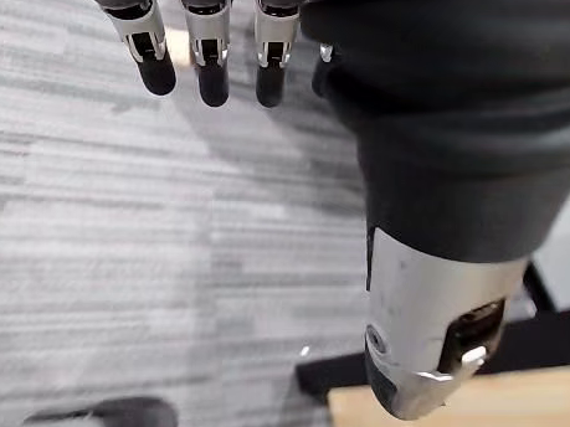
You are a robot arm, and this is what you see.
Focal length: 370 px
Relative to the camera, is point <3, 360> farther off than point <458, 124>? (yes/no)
yes

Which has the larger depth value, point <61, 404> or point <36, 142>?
point <36, 142>

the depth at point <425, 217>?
0.069 m

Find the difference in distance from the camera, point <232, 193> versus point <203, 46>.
0.586 m

